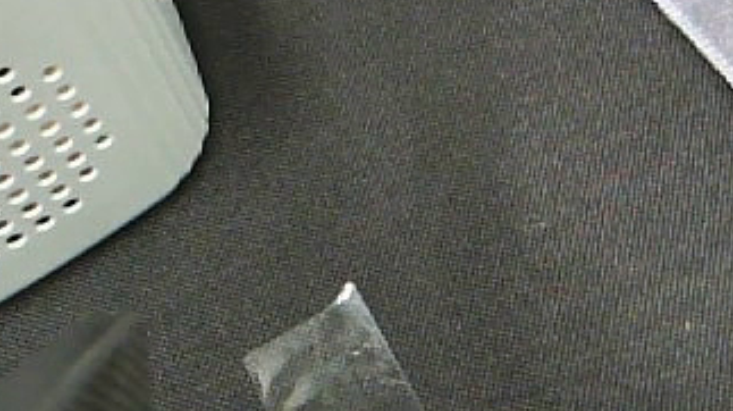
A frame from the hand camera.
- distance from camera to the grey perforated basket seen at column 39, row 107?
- The grey perforated basket sits about 33.7 cm away.
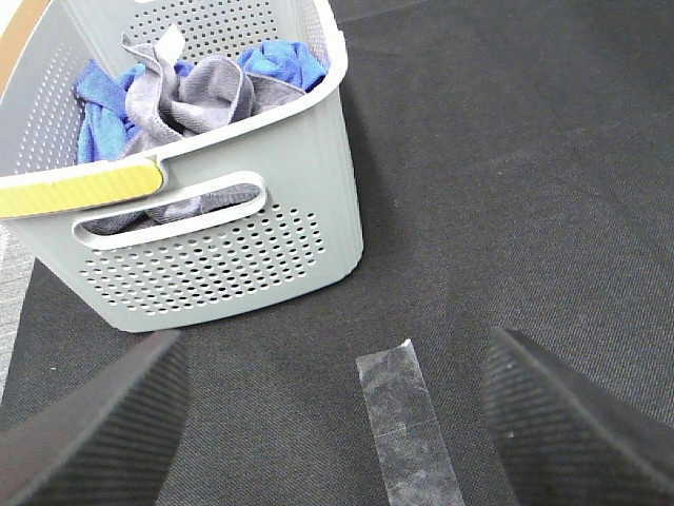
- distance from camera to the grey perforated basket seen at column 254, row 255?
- The grey perforated basket sits about 37.4 cm away.
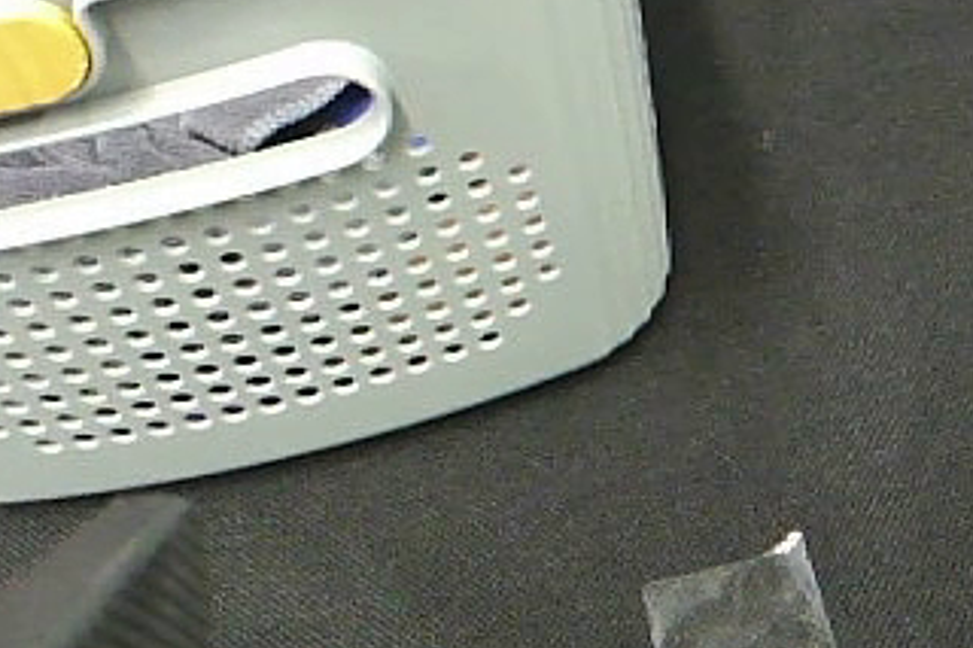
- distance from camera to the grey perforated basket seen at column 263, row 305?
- The grey perforated basket sits about 37.6 cm away.
